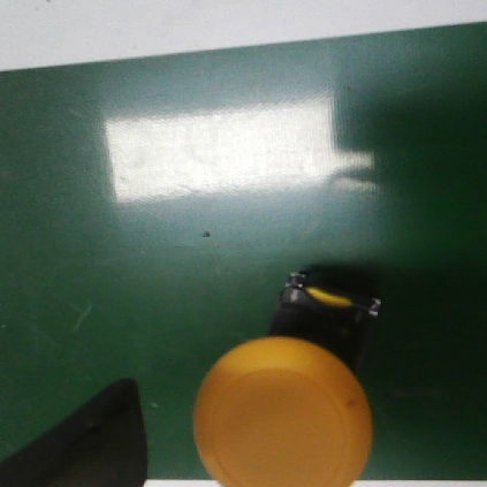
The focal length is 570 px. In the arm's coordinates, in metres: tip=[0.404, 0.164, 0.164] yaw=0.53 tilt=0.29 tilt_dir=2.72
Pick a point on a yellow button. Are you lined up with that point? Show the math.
Yellow button: pixel (283, 419)
Spot straight below the gripper: (348, 404)
Error right in the image ≈ -0.015 m
Error up in the image ≈ -0.004 m
Image right, in the arm's axes = (cos(yaw), sin(yaw)) = (cos(0.53), sin(0.53)) = (0.863, 0.506)
Image up, in the arm's axes = (-sin(yaw), cos(yaw)) = (-0.506, 0.863)
Move = error right × image right + error up × image up = -0.015 × (0.863, 0.506) + (-0.004) × (-0.506, 0.863) = (-0.011, -0.011) m
New position = tip + move = (0.404, 0.164) + (-0.011, -0.011) = (0.393, 0.153) m
Distance to move = √((-0.011)² + (-0.011)²) = 0.016 m
Lined up (within 0.02 m)? 0.016 < 0.02, so yes
